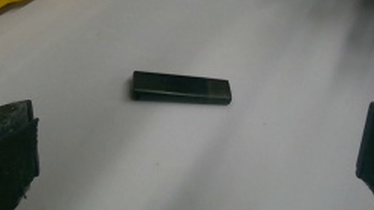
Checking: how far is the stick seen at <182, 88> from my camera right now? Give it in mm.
Close to 203 mm.
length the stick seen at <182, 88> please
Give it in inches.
2.5 in end to end.
